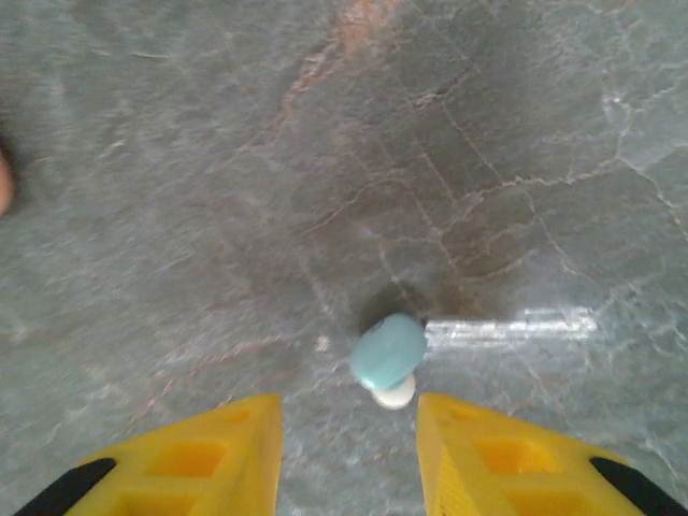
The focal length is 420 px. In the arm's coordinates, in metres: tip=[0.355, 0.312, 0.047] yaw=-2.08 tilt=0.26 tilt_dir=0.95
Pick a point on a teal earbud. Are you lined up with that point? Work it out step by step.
Teal earbud: pixel (387, 353)
Spot straight below the gripper: (364, 372)
Offset right in the image ≈ 0.006 m
Offset up in the image ≈ 0.007 m
Image right, in the arm's axes = (cos(yaw), sin(yaw)) = (cos(-2.08), sin(-2.08)) = (-0.487, -0.873)
Image up, in the arm's axes = (-sin(yaw), cos(yaw)) = (0.873, -0.487)
Move = offset right × image right + offset up × image up = 0.006 × (-0.487, -0.873) + 0.007 × (0.873, -0.487) = (0.003, -0.009) m
Goal = tip + move = (0.355, 0.312) + (0.003, -0.009) = (0.358, 0.303) m
Length of the move = √(0.003² + (-0.009)²) = 0.009 m
Lined up (within 0.02 m)? 0.009 < 0.02, so yes
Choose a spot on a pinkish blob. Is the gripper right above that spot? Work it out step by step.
Pinkish blob: pixel (3, 177)
Spot straight below the gripper: (364, 372)
Offset right in the image ≈ -0.102 m
Offset up in the image ≈ 0.044 m
Image right, in the arm's axes = (cos(yaw), sin(yaw)) = (cos(-2.08), sin(-2.08)) = (-0.487, -0.873)
Image up, in the arm's axes = (-sin(yaw), cos(yaw)) = (0.873, -0.487)
Move = offset right × image right + offset up × image up = -0.102 × (-0.487, -0.873) + 0.044 × (0.873, -0.487) = (0.088, 0.068) m
Goal = tip + move = (0.355, 0.312) + (0.088, 0.068) = (0.443, 0.380) m
Length of the move = √(0.088² + 0.068²) = 0.111 m
Lined up (within 0.02 m)? 0.111 ≥ 0.02, so no
